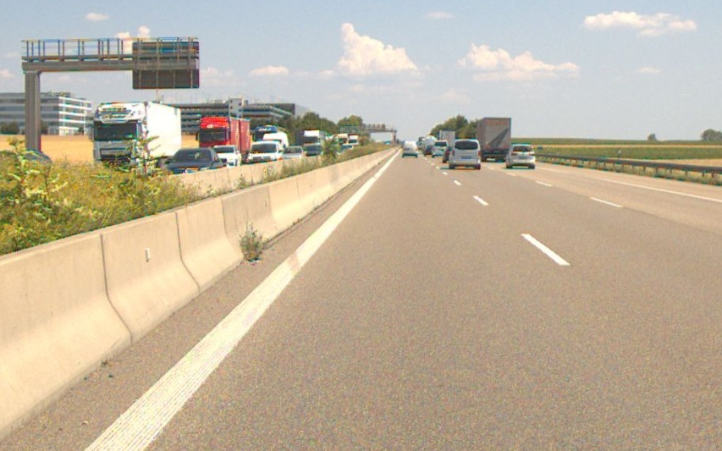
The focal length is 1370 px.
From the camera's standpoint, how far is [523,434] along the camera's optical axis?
7363 mm

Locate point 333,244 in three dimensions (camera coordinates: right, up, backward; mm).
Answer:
(-412, -282, -20927)

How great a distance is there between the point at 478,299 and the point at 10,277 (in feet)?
21.3

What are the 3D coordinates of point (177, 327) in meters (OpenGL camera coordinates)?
(-1.52, -0.80, -11.51)

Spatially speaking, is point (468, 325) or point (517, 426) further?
point (468, 325)

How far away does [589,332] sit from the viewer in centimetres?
1131

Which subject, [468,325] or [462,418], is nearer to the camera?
[462,418]

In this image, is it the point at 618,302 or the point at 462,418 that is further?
the point at 618,302

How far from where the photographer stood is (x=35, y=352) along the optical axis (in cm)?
825

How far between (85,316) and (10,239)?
72 centimetres

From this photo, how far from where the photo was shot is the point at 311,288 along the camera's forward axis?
48.3ft

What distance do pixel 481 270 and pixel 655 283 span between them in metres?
2.31

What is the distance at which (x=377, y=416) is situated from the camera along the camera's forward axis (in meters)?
7.78

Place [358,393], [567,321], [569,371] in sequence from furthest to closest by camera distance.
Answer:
[567,321]
[569,371]
[358,393]

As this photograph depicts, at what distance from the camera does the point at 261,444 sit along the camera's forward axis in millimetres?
7096

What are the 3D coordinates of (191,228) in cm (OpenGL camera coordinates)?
(-179, -2, -1466)

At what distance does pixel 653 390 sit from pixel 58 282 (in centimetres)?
389

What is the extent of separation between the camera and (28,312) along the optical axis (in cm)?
827

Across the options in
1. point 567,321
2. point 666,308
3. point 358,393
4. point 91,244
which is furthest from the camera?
point 666,308

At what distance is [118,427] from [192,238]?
23.5ft

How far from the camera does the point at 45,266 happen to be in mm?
8710

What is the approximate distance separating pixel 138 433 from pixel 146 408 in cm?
68

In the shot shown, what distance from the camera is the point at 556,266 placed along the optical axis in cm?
1740
